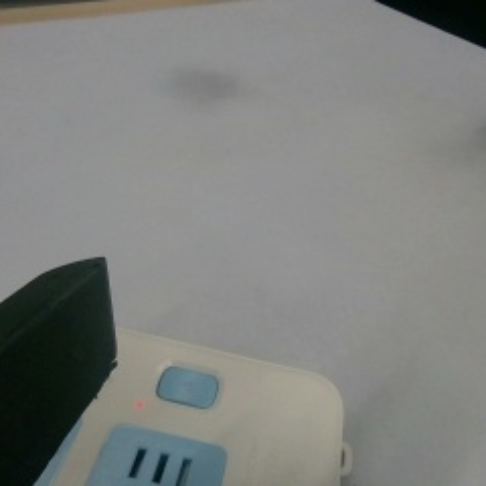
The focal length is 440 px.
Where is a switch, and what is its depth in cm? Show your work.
Position in the image: (187, 387)
Edge pixels: (159, 379), (217, 394)
Apparent size = sqrt((217 - 159)**2 + (394 - 379)**2) = 60 px
True size ~ 1.9 cm
Distance = focal length * true size / apparent size = 440 * 1.9 / 60 = 13.9 cm
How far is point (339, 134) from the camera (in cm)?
33.0
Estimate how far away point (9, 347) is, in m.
0.06
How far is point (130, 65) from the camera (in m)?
0.35
